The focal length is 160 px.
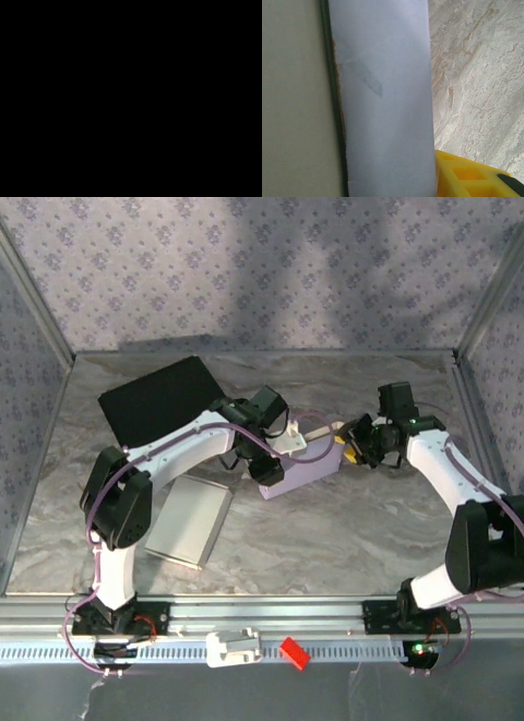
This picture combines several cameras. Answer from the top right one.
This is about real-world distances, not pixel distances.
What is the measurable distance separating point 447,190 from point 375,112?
0.040 meters

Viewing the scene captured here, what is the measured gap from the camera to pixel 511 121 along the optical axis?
0.192m

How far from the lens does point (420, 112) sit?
6.7cm

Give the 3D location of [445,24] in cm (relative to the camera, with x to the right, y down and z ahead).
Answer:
(5.6, -8.1, 17.6)

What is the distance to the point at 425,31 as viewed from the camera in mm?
66

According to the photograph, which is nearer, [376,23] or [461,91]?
[376,23]

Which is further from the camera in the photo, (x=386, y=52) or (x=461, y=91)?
(x=461, y=91)

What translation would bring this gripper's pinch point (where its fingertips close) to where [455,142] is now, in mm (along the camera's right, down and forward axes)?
(72, 18, 100)

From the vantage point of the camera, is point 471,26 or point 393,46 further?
point 471,26

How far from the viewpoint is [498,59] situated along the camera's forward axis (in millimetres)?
183

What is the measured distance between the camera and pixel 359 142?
0.205 feet

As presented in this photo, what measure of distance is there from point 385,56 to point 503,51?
179 mm

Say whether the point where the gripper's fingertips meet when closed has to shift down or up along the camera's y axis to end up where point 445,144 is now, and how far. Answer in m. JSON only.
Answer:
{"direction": "down", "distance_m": 0.020}

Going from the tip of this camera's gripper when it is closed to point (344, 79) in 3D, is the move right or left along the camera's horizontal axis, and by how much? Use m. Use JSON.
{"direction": "left", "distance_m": 0.020}

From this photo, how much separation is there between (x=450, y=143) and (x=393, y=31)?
16.7 centimetres

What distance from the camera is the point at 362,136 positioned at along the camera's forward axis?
0.063 metres

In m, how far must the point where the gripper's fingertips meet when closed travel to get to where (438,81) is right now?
0.116

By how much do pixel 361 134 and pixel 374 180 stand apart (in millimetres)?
19

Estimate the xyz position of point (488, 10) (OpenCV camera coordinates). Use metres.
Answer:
(0.104, -0.098, 0.176)

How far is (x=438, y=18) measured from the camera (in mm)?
175

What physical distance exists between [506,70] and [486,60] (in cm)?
2.7

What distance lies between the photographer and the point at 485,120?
19.1 cm

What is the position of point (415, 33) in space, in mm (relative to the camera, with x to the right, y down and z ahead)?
(8, -27, 65)

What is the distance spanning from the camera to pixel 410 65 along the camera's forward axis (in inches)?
2.55
